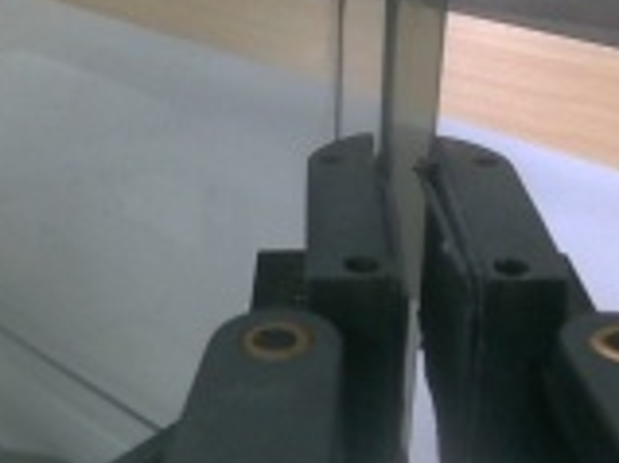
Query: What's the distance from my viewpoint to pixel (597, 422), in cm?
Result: Approx. 6.2 centimeters
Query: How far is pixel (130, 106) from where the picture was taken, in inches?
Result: Approx. 5.9 inches
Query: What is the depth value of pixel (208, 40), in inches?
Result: Approx. 4.9 inches
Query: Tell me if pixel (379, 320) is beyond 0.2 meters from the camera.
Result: Nope
